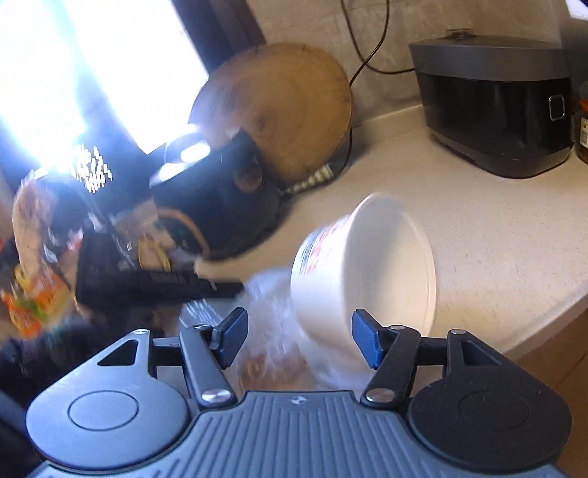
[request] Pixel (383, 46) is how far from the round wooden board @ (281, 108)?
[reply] 311 mm
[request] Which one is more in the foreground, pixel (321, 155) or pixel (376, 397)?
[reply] pixel (376, 397)
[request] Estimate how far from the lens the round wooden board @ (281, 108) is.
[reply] 536 mm
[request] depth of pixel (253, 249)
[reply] 477 mm
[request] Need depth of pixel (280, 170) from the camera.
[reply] 583 mm
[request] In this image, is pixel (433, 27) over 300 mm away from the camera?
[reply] yes
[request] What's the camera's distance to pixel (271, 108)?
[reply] 541 mm
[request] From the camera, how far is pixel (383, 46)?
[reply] 532 mm
